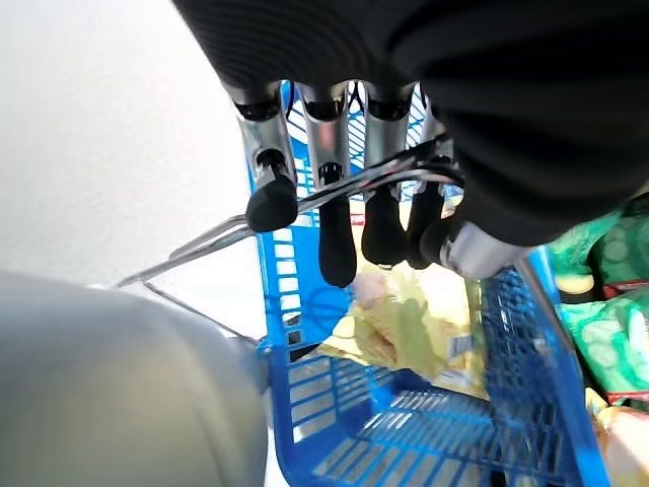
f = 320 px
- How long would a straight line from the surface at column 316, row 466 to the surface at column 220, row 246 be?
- about 26.7 cm
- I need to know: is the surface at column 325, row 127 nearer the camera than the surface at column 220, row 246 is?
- yes
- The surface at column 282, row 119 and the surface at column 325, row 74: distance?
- about 4.4 cm
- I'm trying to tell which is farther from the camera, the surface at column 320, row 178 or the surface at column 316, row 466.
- the surface at column 316, row 466
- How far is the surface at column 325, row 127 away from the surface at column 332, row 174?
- about 2.3 cm
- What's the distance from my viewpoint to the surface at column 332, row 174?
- about 14.0 cm
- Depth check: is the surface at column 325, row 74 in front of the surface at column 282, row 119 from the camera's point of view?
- yes
